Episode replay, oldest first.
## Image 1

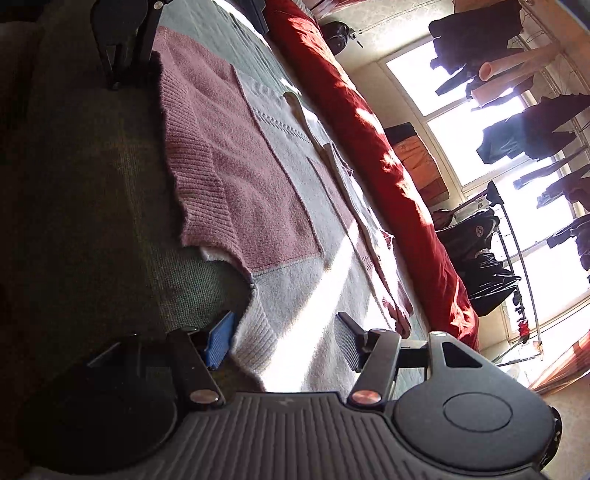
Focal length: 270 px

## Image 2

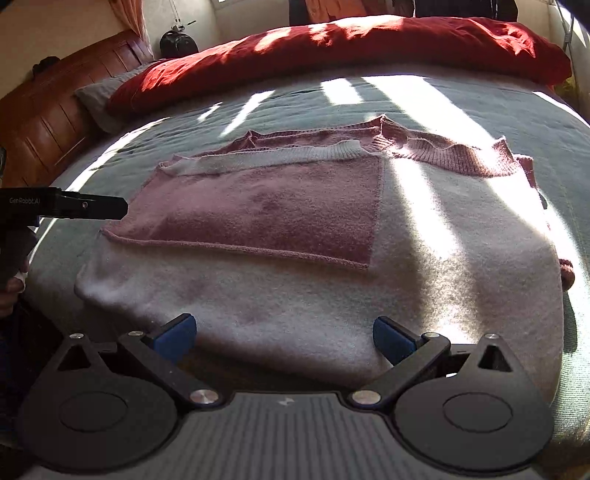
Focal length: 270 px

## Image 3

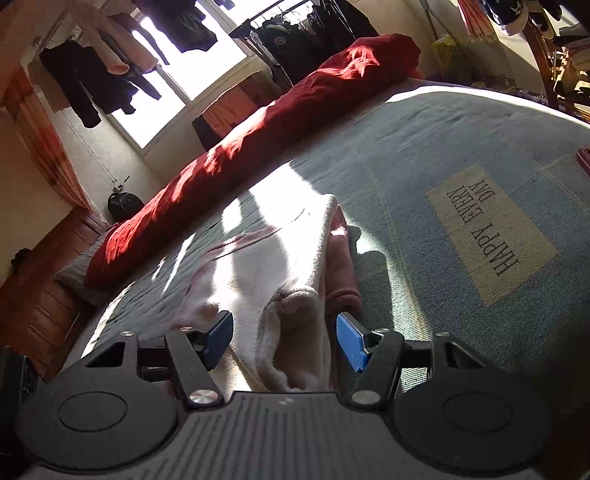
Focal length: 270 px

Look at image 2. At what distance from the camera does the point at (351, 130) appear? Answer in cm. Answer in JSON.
{"value_cm": 31.5}
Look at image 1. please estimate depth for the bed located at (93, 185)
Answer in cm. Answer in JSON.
{"value_cm": 12.0}
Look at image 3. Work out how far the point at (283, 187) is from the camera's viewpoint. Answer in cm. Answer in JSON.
{"value_cm": 56.7}
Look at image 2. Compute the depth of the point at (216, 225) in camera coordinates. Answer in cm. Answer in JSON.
{"value_cm": 23.3}
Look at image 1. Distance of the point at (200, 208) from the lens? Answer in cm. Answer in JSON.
{"value_cm": 16.7}
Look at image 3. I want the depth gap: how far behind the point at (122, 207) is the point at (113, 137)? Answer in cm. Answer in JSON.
{"value_cm": 39.6}
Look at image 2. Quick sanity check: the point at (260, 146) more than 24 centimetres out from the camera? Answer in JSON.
{"value": true}
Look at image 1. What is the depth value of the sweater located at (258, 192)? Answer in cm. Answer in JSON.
{"value_cm": 23.1}
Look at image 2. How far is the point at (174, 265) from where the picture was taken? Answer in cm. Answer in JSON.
{"value_cm": 22.8}
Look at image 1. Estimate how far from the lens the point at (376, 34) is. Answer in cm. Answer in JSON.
{"value_cm": 178.5}
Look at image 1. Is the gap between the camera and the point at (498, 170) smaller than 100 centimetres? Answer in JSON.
{"value": false}
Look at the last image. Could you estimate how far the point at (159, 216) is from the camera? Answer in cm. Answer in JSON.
{"value_cm": 97.2}
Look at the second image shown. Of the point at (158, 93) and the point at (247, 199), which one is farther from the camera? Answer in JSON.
{"value": "point at (158, 93)"}
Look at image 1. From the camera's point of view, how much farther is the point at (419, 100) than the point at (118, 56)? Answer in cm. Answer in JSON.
{"value_cm": 202.4}
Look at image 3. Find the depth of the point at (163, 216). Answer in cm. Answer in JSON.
{"value_cm": 96.4}
